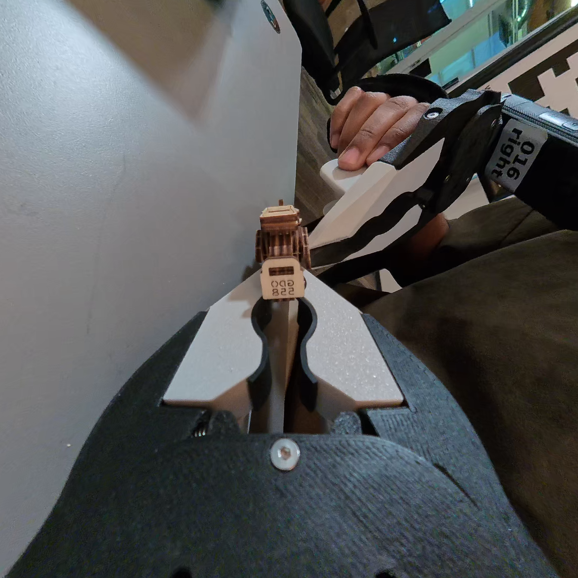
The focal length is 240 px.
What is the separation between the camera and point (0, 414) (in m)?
0.069

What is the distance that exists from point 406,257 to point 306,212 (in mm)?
1466

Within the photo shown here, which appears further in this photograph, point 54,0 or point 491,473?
point 54,0

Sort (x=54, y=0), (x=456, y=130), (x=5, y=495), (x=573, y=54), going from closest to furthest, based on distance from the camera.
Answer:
1. (x=5, y=495)
2. (x=54, y=0)
3. (x=456, y=130)
4. (x=573, y=54)

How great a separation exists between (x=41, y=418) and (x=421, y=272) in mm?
409

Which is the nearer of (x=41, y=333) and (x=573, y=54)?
(x=41, y=333)

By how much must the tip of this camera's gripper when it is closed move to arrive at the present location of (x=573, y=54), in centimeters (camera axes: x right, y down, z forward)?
(48.9, -38.8, 26.4)

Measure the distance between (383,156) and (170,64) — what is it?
5.72 inches

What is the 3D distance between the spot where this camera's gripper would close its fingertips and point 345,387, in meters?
0.096

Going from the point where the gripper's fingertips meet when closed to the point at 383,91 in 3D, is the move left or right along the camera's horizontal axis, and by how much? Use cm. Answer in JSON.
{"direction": "right", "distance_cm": 7.4}

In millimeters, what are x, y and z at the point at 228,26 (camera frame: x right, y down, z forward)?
(-54, -238, 220)

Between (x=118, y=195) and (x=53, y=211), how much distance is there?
0.083ft

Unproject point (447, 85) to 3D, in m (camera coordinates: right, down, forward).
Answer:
(2.155, -2.759, 3.290)

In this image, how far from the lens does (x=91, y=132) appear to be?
10.7 cm

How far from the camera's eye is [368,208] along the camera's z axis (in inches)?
5.50

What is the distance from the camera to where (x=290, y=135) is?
0.263 m

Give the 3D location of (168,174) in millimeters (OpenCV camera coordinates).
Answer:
(-66, -62, 132)

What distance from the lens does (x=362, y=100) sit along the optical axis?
18.5 centimetres

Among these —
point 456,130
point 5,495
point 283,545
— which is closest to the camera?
point 283,545

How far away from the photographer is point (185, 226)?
0.132 m

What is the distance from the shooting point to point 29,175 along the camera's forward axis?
0.087 m

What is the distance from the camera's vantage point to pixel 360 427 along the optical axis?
0.059m

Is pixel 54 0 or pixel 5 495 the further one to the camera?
pixel 54 0

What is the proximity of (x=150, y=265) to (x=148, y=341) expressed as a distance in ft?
0.113

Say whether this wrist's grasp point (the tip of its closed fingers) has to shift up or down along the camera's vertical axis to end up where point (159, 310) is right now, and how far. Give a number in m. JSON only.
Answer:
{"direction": "down", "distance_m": 0.024}

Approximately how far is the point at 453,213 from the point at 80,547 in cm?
198.6

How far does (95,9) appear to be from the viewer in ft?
0.402
